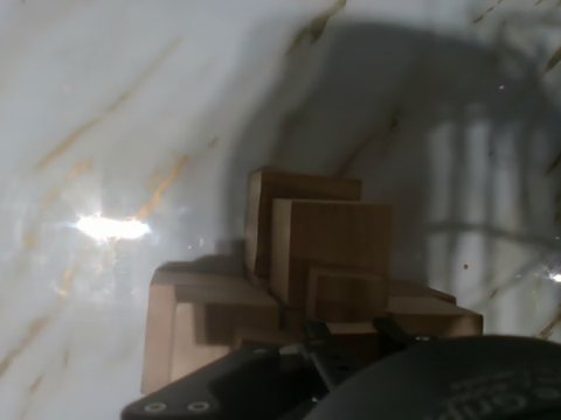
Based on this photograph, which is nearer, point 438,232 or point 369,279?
point 369,279

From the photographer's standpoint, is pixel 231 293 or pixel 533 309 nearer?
pixel 231 293

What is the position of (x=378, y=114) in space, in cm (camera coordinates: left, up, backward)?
(-6.6, 6.5, -36.3)

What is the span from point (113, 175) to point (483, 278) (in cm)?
26.3

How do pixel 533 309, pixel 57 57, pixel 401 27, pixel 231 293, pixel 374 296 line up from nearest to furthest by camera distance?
pixel 374 296
pixel 231 293
pixel 57 57
pixel 401 27
pixel 533 309

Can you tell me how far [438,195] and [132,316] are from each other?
0.730ft

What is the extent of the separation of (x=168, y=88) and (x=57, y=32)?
0.074 m

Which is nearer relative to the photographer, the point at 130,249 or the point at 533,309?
the point at 130,249

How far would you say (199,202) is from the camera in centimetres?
34.2

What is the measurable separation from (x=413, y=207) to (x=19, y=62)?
271 millimetres

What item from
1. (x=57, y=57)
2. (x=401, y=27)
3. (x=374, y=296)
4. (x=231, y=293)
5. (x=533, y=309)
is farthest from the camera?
(x=533, y=309)

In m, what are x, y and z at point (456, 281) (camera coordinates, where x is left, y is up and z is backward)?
(-0.124, -0.051, -0.378)

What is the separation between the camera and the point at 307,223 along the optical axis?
0.244 meters

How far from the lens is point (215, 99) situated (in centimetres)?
34.2

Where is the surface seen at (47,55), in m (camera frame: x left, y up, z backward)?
(0.143, 0.095, -0.322)

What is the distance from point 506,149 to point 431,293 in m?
0.124

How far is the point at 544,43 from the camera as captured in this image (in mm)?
384

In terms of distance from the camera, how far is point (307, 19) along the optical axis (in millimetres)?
352

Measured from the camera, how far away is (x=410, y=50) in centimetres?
36.6

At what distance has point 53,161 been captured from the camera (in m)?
0.324

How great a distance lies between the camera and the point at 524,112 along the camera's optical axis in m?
0.383

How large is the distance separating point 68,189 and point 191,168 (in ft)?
0.253

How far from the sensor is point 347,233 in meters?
0.247
